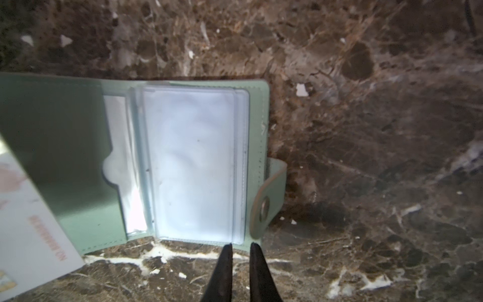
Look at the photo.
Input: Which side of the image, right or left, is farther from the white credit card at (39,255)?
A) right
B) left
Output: A
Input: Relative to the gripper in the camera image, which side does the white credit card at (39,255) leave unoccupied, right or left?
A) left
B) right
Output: B
